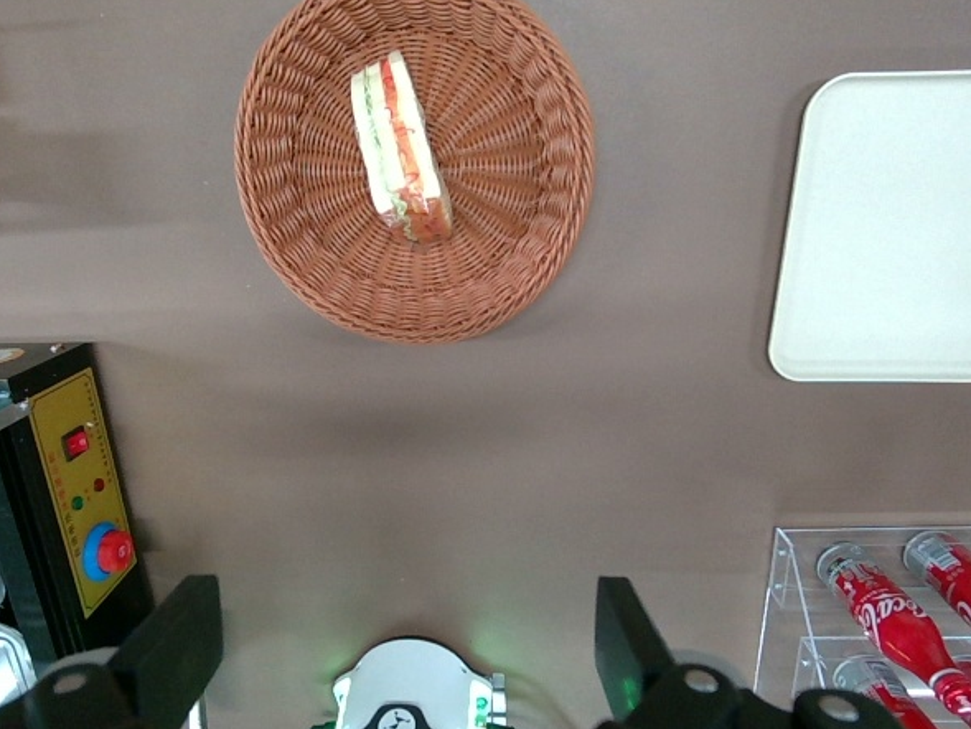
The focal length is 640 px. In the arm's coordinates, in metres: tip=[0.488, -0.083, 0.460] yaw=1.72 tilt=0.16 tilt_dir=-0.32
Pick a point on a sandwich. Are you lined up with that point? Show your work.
Sandwich: at (399, 152)
Spot straight below the gripper: (479, 294)
Error right in the image ≈ -0.055 m
Error up in the image ≈ 0.118 m
Image right, in the arm's axes = (cos(yaw), sin(yaw)) = (cos(1.72), sin(1.72)) = (-0.149, 0.989)
Image up, in the arm's axes = (-sin(yaw), cos(yaw)) = (-0.989, -0.149)
Move = error right · image right + error up · image up = -0.055 · (-0.149, 0.989) + 0.118 · (-0.989, -0.149) = (-0.109, -0.072) m
Target = tip + move = (0.488, -0.083) + (-0.109, -0.072) = (0.379, -0.155) m
Length of the move = √((-0.109)² + (-0.072)²) = 0.131 m
Lined up (within 0.02 m)? 0.131 ≥ 0.02, so no
